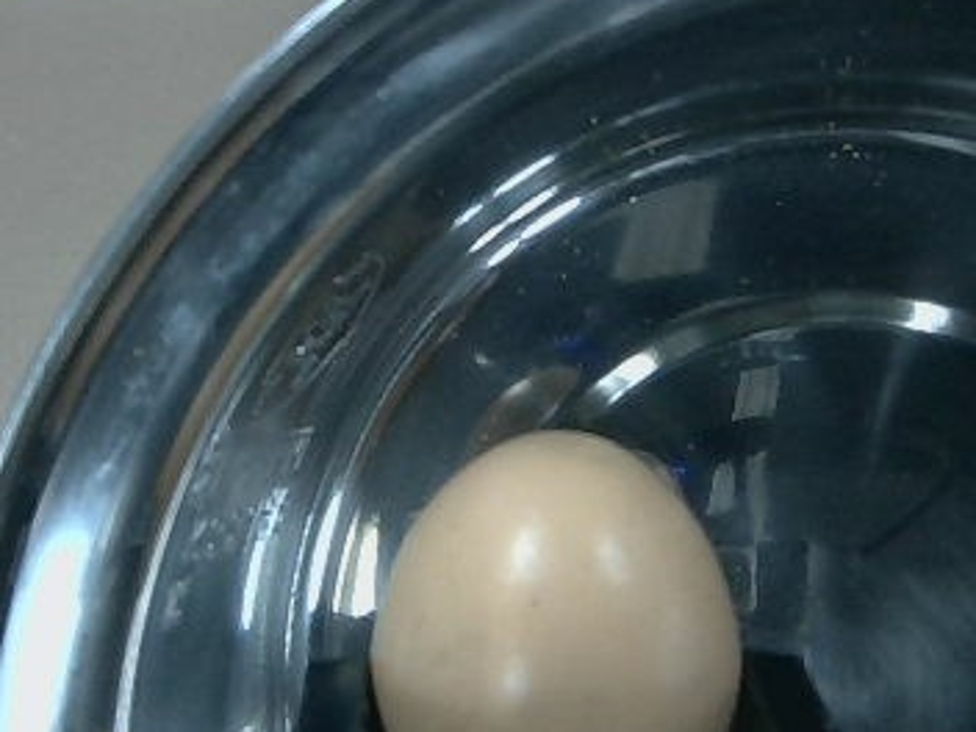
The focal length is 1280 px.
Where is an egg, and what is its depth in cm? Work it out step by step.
Location: (558, 628)
Opposite edges: (381, 717), (738, 649)
Span in the image = √((738 - 381)² + (717 - 649)²) = 363 px
Actual span ≈ 4.2 cm
Depth = focal length · actual span / span in the image = 1280 · 4.2 / 363 = 14.8 cm
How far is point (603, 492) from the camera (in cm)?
15.4
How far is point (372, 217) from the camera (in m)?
0.17
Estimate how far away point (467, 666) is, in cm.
14.4
